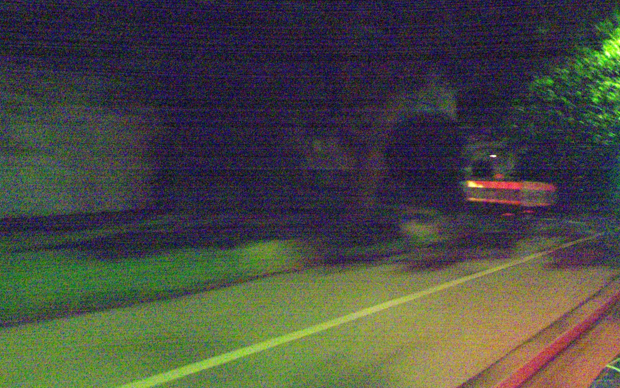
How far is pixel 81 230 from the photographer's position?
856 centimetres

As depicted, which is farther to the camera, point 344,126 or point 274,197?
point 274,197

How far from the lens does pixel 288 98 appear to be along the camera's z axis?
12.1 metres

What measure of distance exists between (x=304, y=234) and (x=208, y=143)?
4.21 m

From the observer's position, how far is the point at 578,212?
13667 mm

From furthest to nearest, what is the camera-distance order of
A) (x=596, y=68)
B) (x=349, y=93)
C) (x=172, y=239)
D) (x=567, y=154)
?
(x=567, y=154) > (x=596, y=68) > (x=349, y=93) > (x=172, y=239)

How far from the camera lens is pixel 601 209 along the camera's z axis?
1466 cm

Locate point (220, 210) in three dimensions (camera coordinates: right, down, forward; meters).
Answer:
(-2.60, 0.46, 11.26)

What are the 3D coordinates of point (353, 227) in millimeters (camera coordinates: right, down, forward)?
(1023, 752, 9063)

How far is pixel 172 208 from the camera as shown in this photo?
1261 cm

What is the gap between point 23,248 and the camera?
639 cm

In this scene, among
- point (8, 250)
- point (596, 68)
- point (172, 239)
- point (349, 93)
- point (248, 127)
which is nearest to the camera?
point (8, 250)

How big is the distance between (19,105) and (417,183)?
17.5 metres

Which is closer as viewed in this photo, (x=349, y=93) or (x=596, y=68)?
(x=349, y=93)

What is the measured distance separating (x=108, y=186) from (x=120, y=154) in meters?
1.04

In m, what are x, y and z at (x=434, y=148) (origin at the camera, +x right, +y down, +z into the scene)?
(6.54, -2.28, 20.17)

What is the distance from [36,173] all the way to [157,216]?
350cm

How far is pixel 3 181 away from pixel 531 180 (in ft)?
64.6

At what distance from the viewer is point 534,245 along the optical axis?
24.6ft

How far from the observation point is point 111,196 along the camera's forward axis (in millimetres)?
12077

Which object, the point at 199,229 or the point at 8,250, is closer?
the point at 8,250

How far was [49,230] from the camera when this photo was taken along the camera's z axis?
28.3ft

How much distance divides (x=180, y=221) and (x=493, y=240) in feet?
23.9
